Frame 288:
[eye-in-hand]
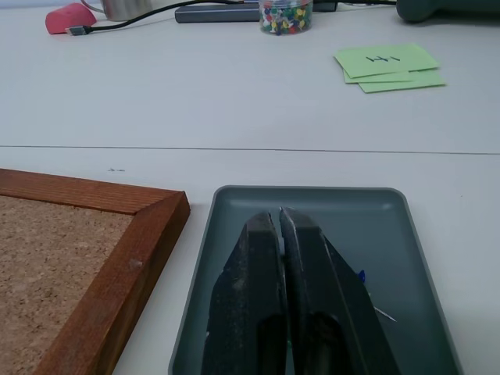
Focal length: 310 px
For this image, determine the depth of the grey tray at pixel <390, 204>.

approx. 0.153 m

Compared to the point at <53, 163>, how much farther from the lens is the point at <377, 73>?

approx. 0.058 m

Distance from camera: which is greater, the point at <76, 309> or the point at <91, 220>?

the point at <91, 220>

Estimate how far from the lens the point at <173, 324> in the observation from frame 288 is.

approx. 0.124 m

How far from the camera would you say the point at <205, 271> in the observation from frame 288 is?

approx. 0.132 m

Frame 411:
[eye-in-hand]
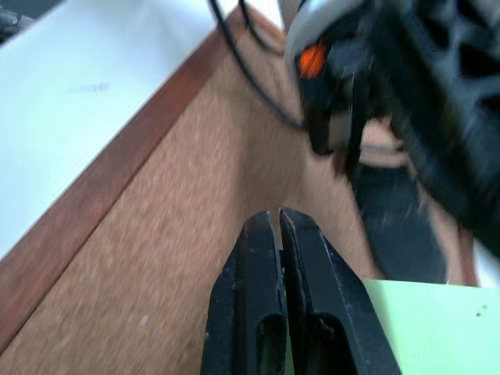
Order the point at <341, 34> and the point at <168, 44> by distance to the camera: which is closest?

the point at <341, 34>

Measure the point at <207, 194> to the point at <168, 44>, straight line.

approx. 0.107 m

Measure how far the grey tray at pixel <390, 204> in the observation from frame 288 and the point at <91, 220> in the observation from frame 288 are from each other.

approx. 0.147 m

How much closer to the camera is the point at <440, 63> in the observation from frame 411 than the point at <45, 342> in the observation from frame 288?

0.040 m

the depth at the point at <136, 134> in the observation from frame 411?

approx. 0.152 m

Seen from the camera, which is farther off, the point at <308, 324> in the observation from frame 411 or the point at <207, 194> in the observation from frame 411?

the point at <207, 194> in the observation from frame 411

